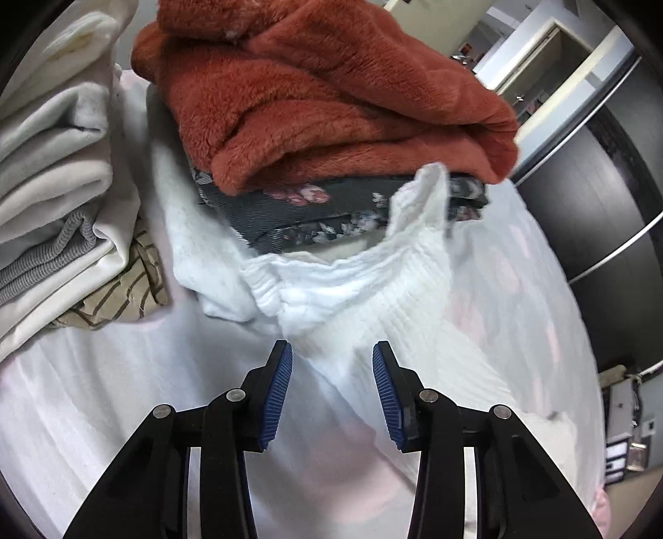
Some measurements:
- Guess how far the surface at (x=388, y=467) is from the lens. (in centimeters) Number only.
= 11
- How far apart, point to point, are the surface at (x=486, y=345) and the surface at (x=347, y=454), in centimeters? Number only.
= 15
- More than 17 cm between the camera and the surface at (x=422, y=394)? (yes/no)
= No.
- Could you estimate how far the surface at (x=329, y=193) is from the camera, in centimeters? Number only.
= 11
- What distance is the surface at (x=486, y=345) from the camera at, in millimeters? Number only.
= 181
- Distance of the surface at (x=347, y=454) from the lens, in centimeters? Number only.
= 11
